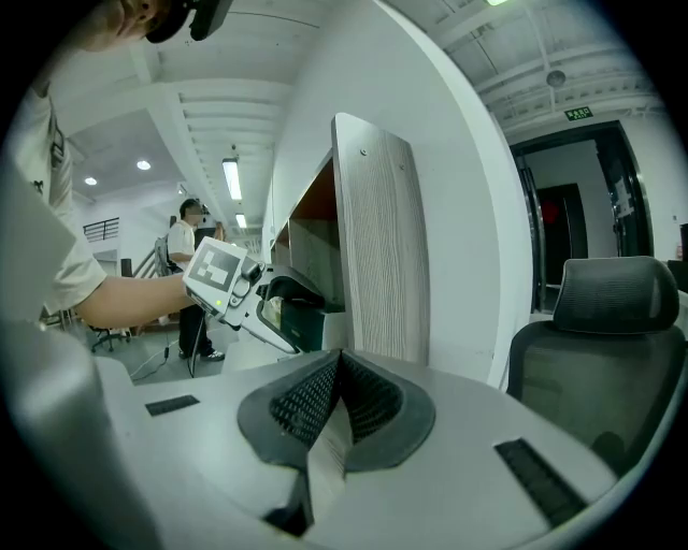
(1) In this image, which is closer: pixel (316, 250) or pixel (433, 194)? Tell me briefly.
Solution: Of pixel (316, 250) and pixel (433, 194), the camera is closer to pixel (433, 194).
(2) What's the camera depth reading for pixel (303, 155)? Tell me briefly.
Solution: The camera sees pixel (303, 155) at a depth of 67.6 centimeters.
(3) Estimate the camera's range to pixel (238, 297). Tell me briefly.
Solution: The distance from the camera to pixel (238, 297) is 19.9 centimeters.
